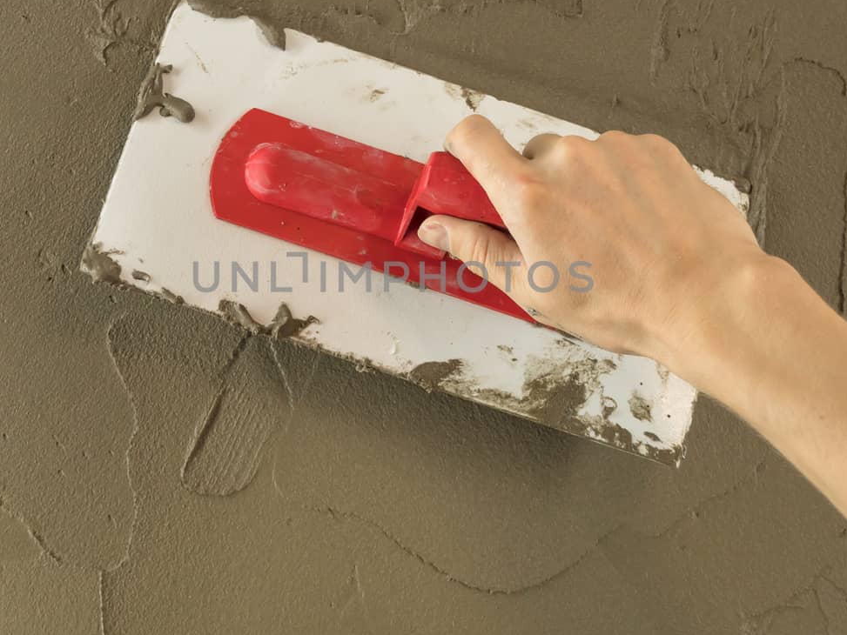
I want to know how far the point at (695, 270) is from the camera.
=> 40.1 cm from the camera.
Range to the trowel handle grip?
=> It's roughly 44.3 cm from the lens.
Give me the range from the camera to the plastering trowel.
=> It's 48.5 cm away.
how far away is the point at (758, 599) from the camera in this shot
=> Its depth is about 52.8 cm.
